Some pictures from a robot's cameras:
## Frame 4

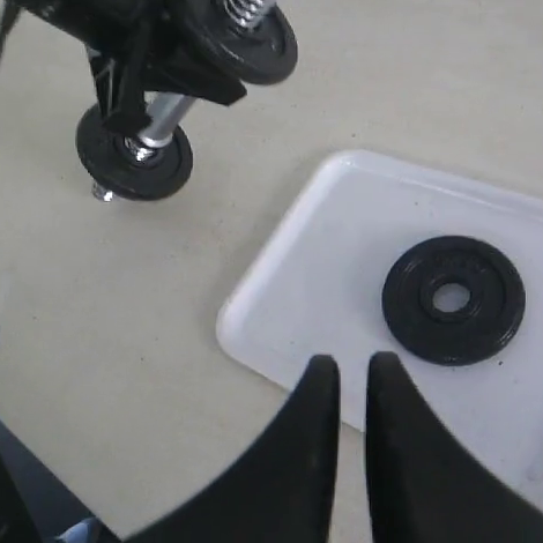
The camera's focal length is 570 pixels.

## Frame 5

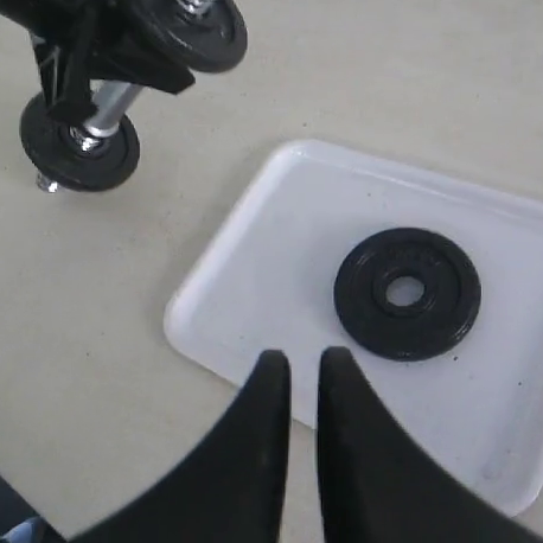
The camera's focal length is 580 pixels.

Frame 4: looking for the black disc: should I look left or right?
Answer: right
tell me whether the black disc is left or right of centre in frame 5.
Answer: right
